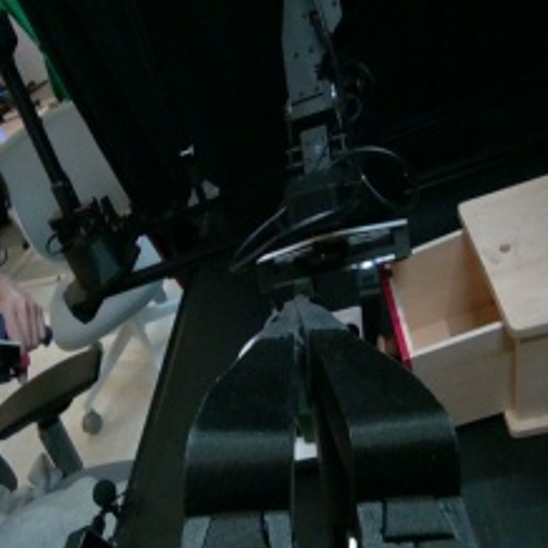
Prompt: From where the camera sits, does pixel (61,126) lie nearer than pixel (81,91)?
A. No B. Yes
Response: A.

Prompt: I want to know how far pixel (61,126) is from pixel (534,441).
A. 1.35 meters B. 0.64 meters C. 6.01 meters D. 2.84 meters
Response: A.

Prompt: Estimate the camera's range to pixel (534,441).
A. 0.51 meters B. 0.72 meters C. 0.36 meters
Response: C.

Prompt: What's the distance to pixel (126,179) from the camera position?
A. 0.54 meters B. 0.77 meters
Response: B.

